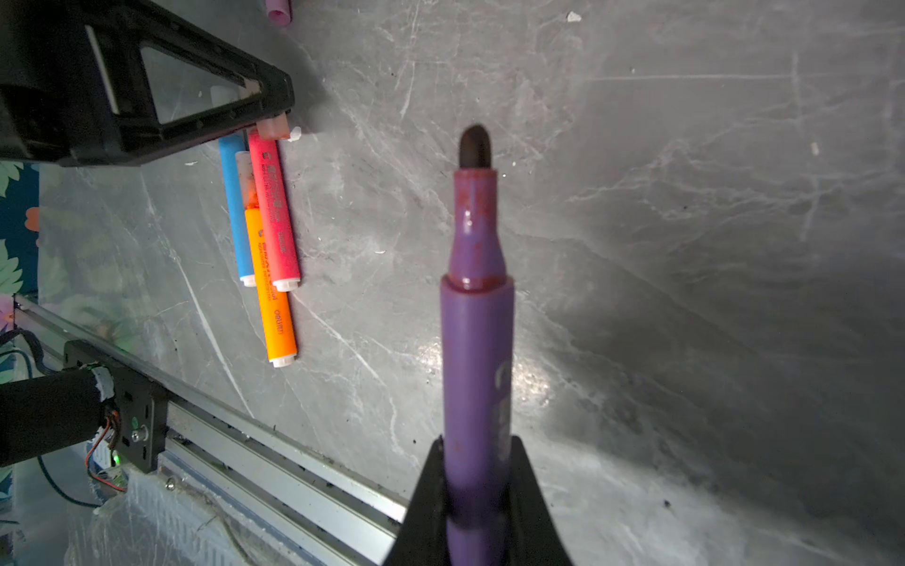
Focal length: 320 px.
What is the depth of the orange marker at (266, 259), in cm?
19.9
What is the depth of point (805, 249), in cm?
10.7
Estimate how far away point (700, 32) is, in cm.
11.8
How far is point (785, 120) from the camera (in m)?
0.109
